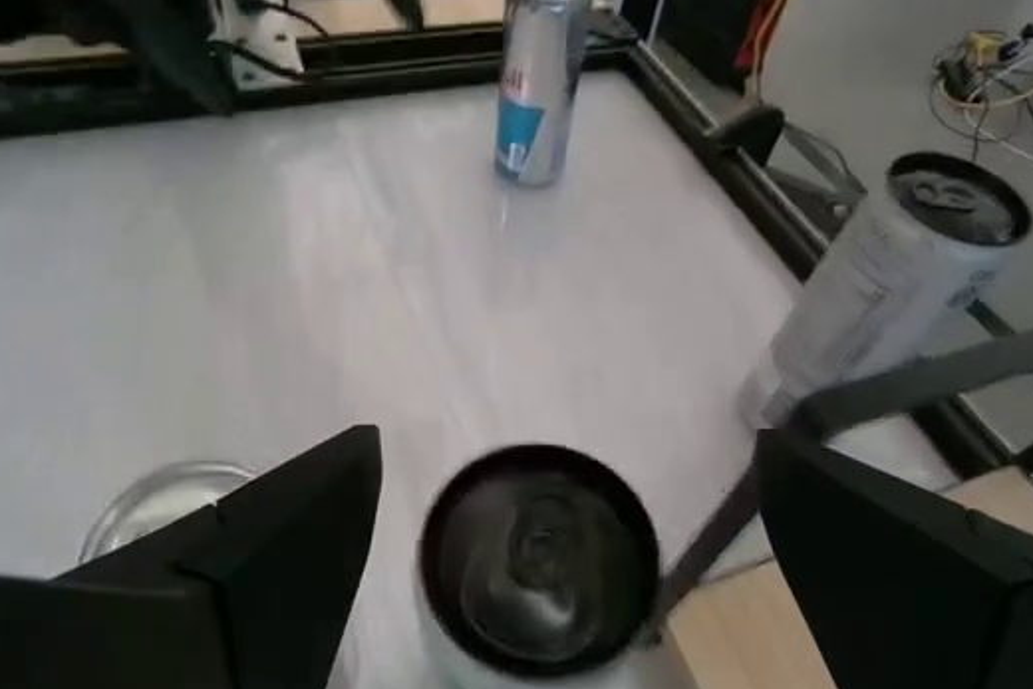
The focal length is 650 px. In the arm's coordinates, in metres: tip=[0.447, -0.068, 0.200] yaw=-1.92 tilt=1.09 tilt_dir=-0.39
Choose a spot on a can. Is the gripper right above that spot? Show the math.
Can: pixel (932, 233)
Where the gripper would land: (543, 575)
Gap right in the picture: about 0.149 m
Gap up in the picture: about 0.130 m
Picture right, in the arm's axes = (cos(yaw), sin(yaw)) = (cos(-1.92), sin(-1.92)) = (-0.342, -0.940)
Picture up, in the arm's axes = (-sin(yaw), cos(yaw)) = (0.940, -0.342)
Move = gap right * picture right + gap up * picture up = 0.149 * (-0.342, -0.940) + 0.130 * (0.940, -0.342) = (0.071, -0.185) m
New position = tip + move = (0.447, -0.068) + (0.071, -0.185) = (0.518, -0.253) m
Distance to move = sqrt(0.071^2 + (-0.185)^2) = 0.198 m
Lined up (within 0.02 m)? 0.198 >= 0.02, so no
